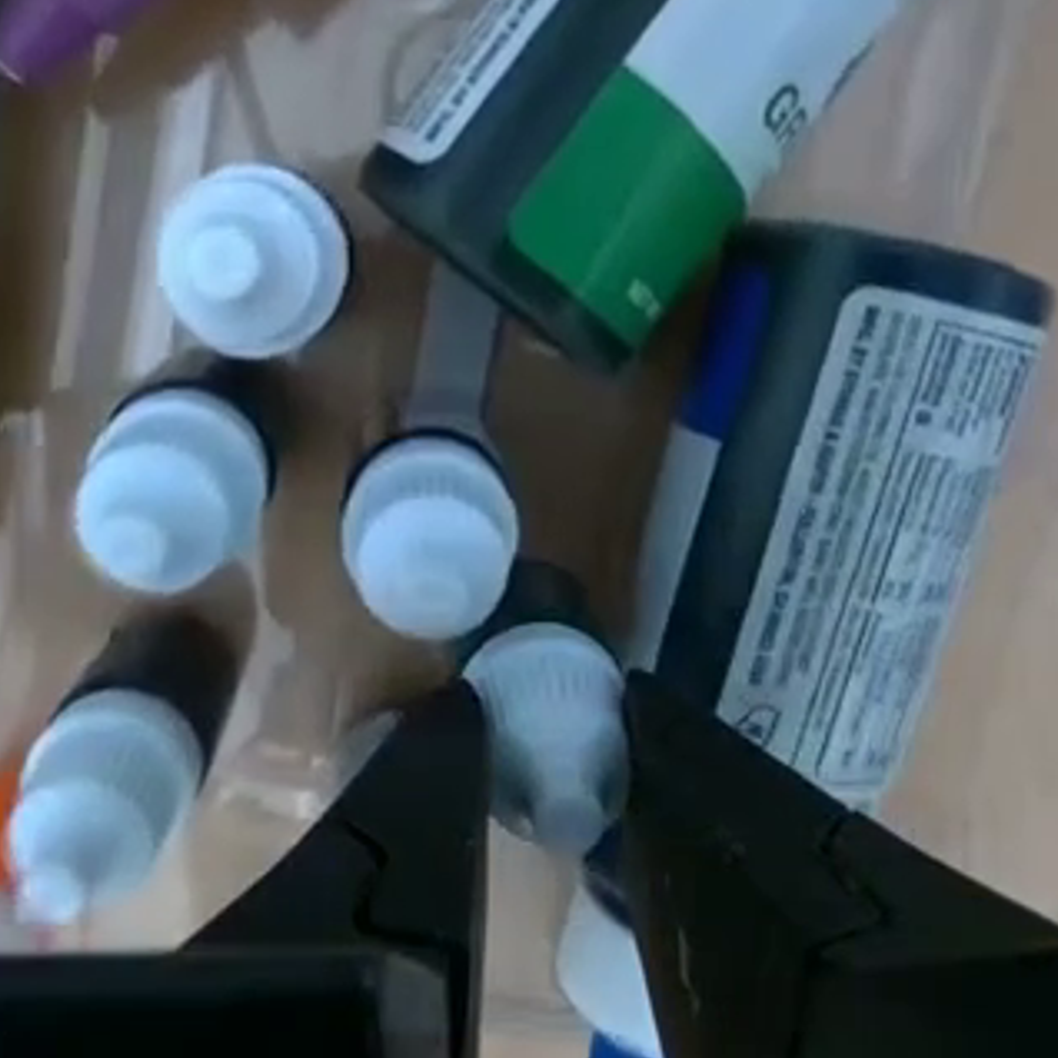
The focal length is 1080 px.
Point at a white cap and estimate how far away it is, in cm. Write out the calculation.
Location: (254, 234)
Opposite edges: (185, 193), (319, 327)
Apparent size = √((319 − 185)² + (327 − 193)²) = 190 px
Physical size ≈ 1.7 cm
Depth = focal length × physical size ÷ apparent size = 1080 × 1.7 ÷ 190 = 9.7 cm
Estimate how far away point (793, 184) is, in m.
0.13
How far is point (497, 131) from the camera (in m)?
0.10
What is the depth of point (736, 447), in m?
0.11
